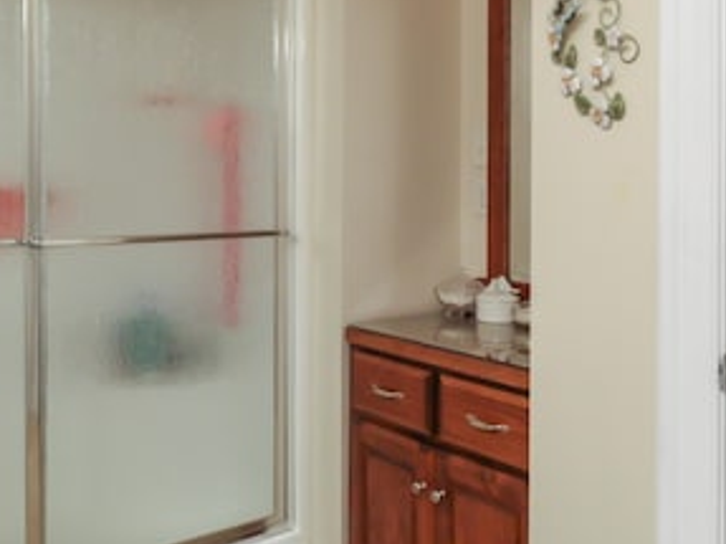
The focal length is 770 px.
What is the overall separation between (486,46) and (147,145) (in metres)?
1.05

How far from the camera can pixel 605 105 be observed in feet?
4.15

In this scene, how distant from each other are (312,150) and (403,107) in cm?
31

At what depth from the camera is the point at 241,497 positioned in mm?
2374

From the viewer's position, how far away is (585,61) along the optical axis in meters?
1.29

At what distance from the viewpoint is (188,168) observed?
218 centimetres

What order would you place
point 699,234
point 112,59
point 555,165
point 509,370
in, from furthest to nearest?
point 112,59
point 509,370
point 555,165
point 699,234

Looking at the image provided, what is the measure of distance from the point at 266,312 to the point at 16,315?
2.30ft

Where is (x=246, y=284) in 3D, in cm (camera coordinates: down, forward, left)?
(3, 233, 34)

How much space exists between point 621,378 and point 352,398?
3.40 feet

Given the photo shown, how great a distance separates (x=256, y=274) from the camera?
234cm

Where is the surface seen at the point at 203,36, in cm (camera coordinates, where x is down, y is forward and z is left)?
(-68, 216, 45)

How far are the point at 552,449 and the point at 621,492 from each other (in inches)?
6.3

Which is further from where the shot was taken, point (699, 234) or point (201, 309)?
point (201, 309)

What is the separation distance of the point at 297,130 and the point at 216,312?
59 cm

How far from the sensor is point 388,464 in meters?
2.08

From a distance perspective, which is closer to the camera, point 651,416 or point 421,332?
point 651,416

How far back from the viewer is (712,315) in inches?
45.8

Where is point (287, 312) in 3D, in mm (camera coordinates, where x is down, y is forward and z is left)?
(118, 2400, 230)

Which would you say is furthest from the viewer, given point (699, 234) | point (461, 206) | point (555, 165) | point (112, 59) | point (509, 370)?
point (461, 206)

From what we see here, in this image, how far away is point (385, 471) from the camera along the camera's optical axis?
2.09 m

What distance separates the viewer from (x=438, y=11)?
2.33 metres

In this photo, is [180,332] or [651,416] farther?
[180,332]
